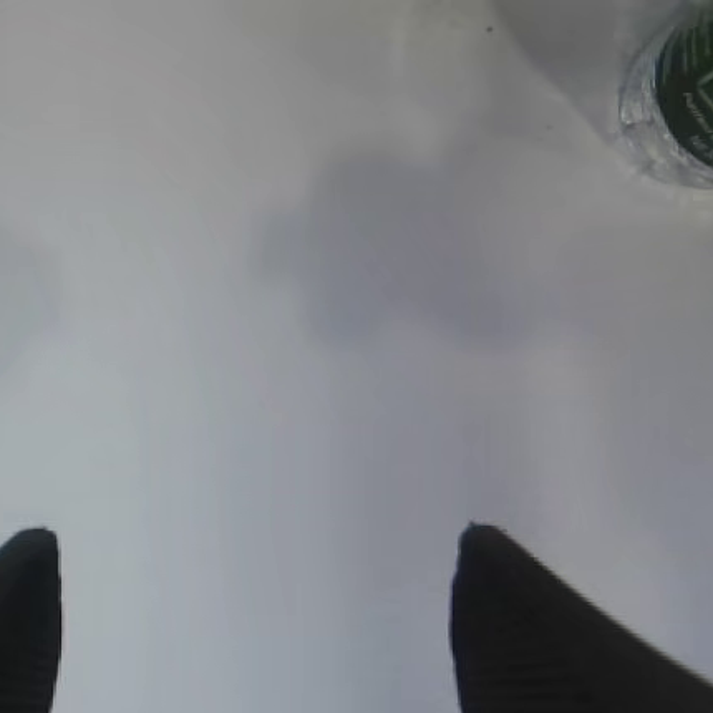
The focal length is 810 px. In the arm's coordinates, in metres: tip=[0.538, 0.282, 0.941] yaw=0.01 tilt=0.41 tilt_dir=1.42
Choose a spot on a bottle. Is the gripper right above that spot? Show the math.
Bottle: at (697, 90)
Where the gripper would land: (215, 478)
Error right in the picture ≈ 0.143 m
Error up in the picture ≈ 0.124 m
Picture right, in the arm's axes = (cos(yaw), sin(yaw)) = (cos(0.01), sin(0.01)) = (1.000, 0.010)
Picture up, in the arm's axes = (-sin(yaw), cos(yaw)) = (-0.010, 1.000)
Move = error right · picture right + error up · picture up = 0.143 · (1.000, 0.010) + 0.124 · (-0.010, 1.000) = (0.142, 0.125) m
Goal = tip + move = (0.538, 0.282) + (0.142, 0.125) = (0.680, 0.407) m
Length of the move = √(0.142² + 0.125²) = 0.189 m
Lined up (within 0.02 m)? 0.189 ≥ 0.02, so no
